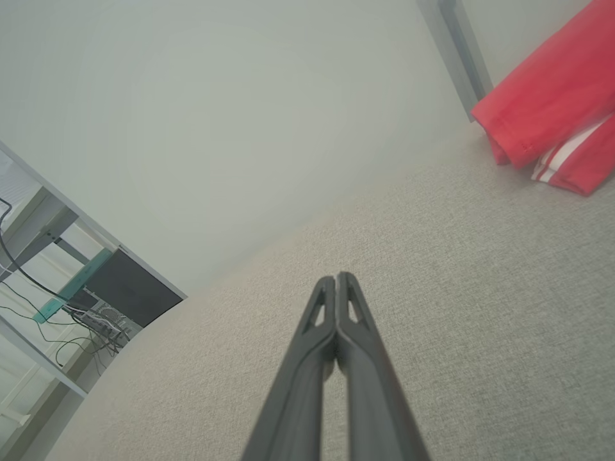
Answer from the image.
The range from the camera to point (422, 260) is twenty-five centimetres.
The estimated depth of point (567, 105) from the camera is twenty-two centimetres.
Of point (454, 31) and point (535, 333), the one with the larger depth is point (454, 31).
Along the camera's viewing axis, point (475, 91) is sixty-seven centimetres out.
